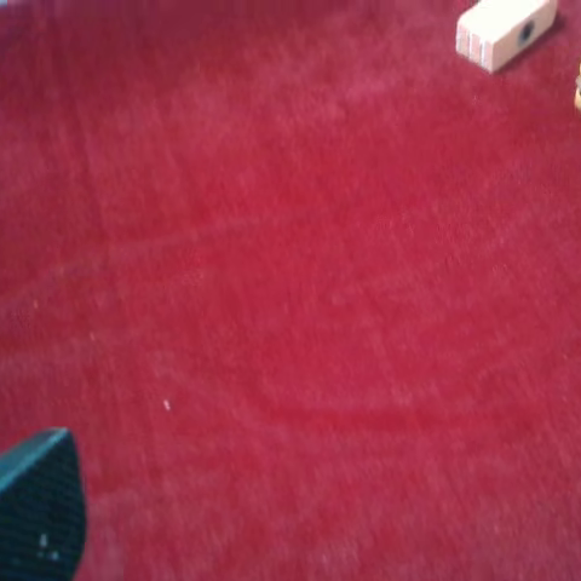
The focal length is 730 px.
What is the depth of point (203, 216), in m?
0.46
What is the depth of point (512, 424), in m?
0.38
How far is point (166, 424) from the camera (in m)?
0.40
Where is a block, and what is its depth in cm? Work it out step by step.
Position in the image: (496, 29)
Edges: (456, 36), (539, 36)
Size in pixels = 539 − 456 = 83 px
Physical size ≈ 5.8 cm
Depth = focal length × physical size / size in pixels = 730 × 5.8 / 83 = 51.0 cm
